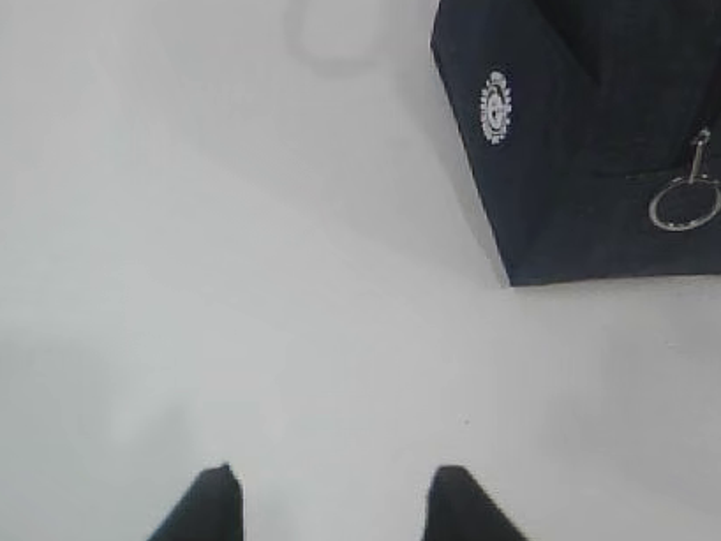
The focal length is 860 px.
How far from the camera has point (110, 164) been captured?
522 millimetres

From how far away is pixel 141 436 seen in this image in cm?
40.7

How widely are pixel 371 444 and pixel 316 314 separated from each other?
0.263ft

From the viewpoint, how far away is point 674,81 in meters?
0.36

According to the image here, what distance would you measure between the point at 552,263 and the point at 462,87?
5.03 inches

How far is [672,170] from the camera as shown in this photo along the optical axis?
0.39m

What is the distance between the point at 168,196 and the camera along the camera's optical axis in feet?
1.65

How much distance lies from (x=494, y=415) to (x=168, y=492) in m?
0.15

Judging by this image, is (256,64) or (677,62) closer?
(677,62)

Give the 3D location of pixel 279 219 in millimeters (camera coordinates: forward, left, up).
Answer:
(489, 46, 29)

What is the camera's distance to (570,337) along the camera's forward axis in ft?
1.42

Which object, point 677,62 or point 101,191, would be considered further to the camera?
point 101,191

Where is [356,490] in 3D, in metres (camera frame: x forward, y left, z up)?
(0.386, 0.002, -0.099)

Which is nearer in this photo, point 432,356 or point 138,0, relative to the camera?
point 432,356

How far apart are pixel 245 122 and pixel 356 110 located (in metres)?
0.07

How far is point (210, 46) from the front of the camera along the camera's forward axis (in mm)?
587

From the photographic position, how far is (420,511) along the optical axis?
1.244 ft

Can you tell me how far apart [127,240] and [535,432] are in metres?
0.24

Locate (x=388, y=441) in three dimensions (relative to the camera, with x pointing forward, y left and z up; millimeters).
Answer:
(401, -13, -79)

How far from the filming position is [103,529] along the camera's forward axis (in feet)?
1.24

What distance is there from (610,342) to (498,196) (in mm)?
94
